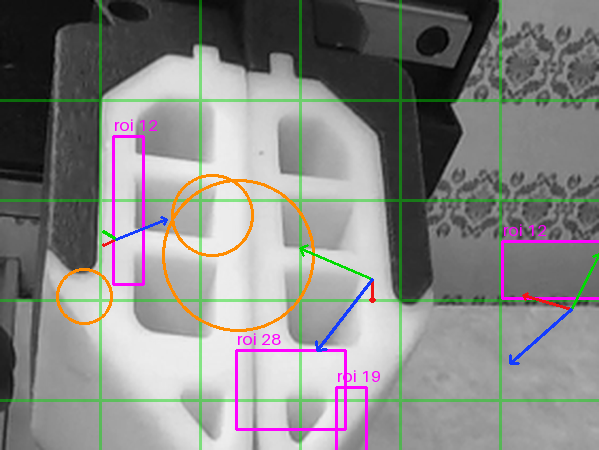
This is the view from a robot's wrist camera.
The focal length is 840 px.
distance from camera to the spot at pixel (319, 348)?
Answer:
4.0 in, roughly.
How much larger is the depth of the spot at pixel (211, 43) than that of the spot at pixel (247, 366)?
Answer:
Approximately 0.9 in.
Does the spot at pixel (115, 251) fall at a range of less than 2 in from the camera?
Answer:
Nope
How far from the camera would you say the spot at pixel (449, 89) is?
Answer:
The spot at pixel (449, 89) sits about 6.5 in away.
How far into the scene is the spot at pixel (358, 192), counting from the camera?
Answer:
4.5 in from the camera.
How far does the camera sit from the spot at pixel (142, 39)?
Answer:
That's 4.5 in.
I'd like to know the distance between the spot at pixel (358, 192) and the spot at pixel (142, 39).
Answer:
Looks like 1.4 in.
